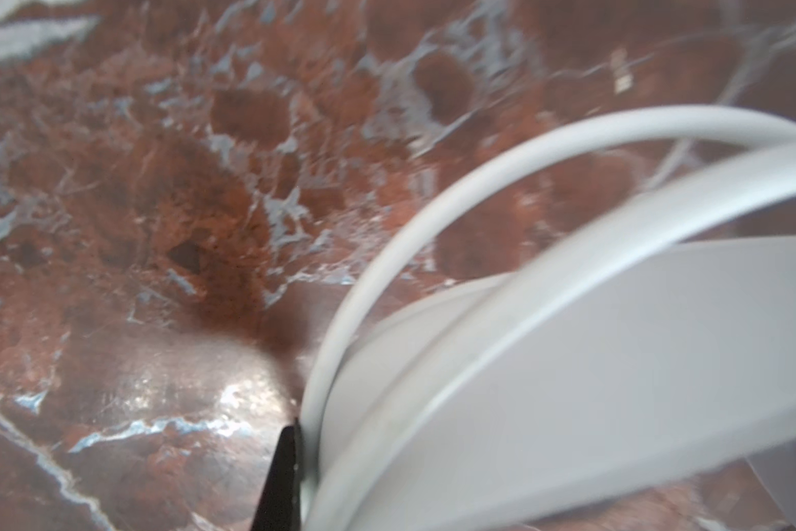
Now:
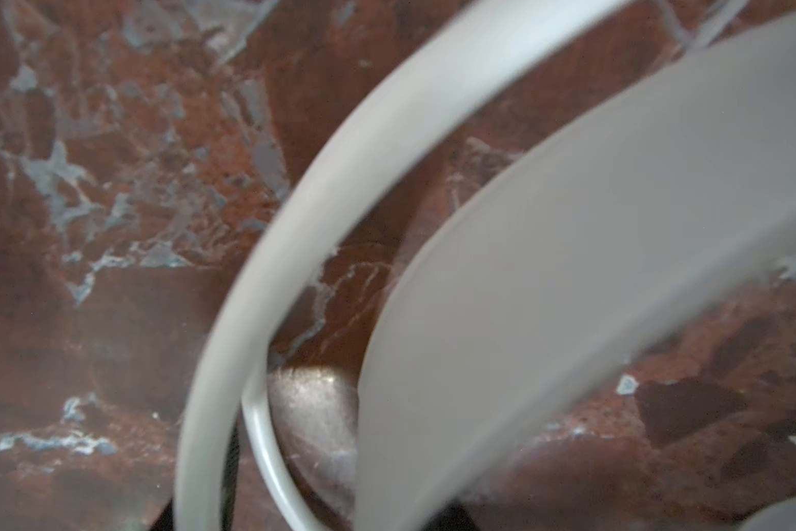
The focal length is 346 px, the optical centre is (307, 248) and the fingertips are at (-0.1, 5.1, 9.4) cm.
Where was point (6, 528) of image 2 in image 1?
[121, 513]
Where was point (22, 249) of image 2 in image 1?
[239, 261]
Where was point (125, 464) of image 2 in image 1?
[255, 446]
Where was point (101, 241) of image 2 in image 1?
[300, 261]
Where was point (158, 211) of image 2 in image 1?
[347, 244]
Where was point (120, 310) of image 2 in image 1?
[296, 313]
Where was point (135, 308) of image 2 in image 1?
[308, 312]
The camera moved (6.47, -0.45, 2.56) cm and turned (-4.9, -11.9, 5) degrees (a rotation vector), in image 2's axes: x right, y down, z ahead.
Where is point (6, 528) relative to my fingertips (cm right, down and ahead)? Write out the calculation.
In image 1: (121, 513)
Lens distortion: small
With the camera's turn undone = (121, 513) rotated by (4.9, 11.9, -5) degrees = (232, 462)
Shift in x = 232 - 6 = 226 px
Pixels from centre = 232 - 307 = -75 px
Depth = (focal length * move right - pixels from centre * move ahead) / shift = (346 * 6.47 - (-75) * 2.56) / 226 = (2238.62 - (-192)) / 226 = 2430.62 / 226 = 10.8 cm
Right of the camera ≈ -9.5 cm
Down from the camera ≈ 8.2 cm
From the fingertips = (right, down, depth) - fingertips = (-9.5, 8.2, 10.8) - (-0.1, 5.1, 9.4) = (-9.4, 3.1, 1.4) cm
Between the fingers? no
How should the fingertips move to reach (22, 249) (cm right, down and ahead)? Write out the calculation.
In image 1: (239, 261)
Lens distortion: small
With the camera's turn undone = (239, 261) rotated by (4.9, 11.9, -5) degrees = (312, 234)
Shift in x = 312 - 22 = 290 px
Pixels from centre = 312 - 307 = 5 px
Depth = (focal length * move right - pixels from centre * move ahead) / shift = (346 * 6.47 - 5 * 2.56) / 290 = (2238.62 - 12.8) / 290 = 2225.82 / 290 = 7.7 cm
Right of the camera = (x - centre x) * depth / focal length = (22 - 307) * 7.7 / 346 = -6.3 cm
Down from the camera = (y - centre y) * depth / focal length = (249 - 248) * 7.7 / 346 = 0.0 cm
From the fingertips = (right, down, depth) - fingertips = (-6.3, 0.0, 7.7) - (-0.1, 5.1, 9.4) = (-6.2, -5.1, -1.7) cm
Between the fingers? no
